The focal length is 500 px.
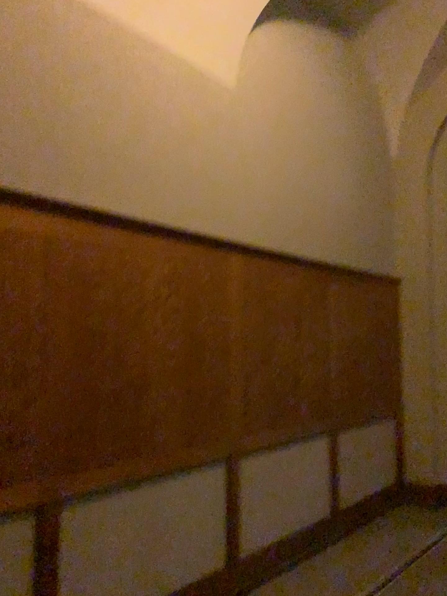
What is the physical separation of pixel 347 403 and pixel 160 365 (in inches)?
82.7

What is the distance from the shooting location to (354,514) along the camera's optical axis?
4.22 m

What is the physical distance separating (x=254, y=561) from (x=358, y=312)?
2.22 metres

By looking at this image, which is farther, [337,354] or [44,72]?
[337,354]

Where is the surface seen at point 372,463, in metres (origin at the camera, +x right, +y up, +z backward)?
(1.38, -1.58, -4.57)

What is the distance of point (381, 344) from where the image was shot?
187 inches

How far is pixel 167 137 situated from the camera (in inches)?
114

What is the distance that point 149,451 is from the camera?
2.65 meters

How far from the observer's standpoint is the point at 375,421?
15.1ft

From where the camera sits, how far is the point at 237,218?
131 inches

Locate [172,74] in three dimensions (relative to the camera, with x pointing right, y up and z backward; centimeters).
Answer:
(-30, 128, -294)

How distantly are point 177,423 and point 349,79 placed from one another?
141 inches

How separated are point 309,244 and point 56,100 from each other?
87.2 inches

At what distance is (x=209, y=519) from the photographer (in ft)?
9.81

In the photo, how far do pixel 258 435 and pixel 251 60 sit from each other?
2.61 m

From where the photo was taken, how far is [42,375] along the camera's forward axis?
87.5 inches

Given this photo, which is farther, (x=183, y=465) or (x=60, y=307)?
(x=183, y=465)

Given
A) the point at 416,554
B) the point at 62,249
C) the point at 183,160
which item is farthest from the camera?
the point at 416,554

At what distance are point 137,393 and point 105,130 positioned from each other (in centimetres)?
138

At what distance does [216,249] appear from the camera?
10.3 ft

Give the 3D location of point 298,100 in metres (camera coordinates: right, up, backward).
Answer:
(0.60, 1.52, -3.95)

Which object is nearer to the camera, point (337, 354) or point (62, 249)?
point (62, 249)

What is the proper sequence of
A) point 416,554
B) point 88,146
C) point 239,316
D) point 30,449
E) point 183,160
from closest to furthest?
point 30,449 → point 88,146 → point 183,160 → point 239,316 → point 416,554
